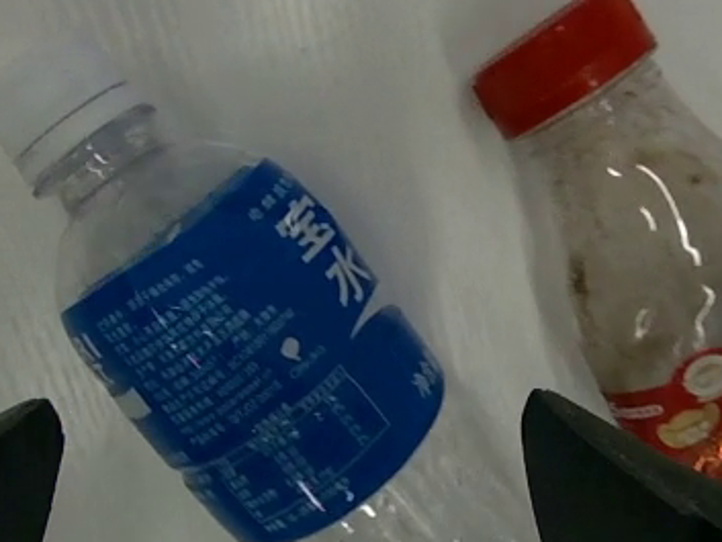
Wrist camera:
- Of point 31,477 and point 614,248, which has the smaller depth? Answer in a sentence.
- Of point 31,477 and point 614,248, the shallower in depth is point 31,477.
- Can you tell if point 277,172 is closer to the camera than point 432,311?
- Yep.
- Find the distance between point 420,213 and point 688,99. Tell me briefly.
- Between point 420,213 and point 688,99, the distance is 7.6cm.
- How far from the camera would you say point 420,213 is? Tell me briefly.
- Point 420,213 appears at a camera distance of 21.4cm.
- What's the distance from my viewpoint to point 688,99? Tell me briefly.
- The scene depth at point 688,99 is 21.7cm.
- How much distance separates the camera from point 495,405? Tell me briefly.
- The z-distance from the camera to point 495,405 is 22.8cm.
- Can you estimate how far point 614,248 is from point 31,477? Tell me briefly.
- As the crow flies, point 31,477 to point 614,248 is 13.1cm.
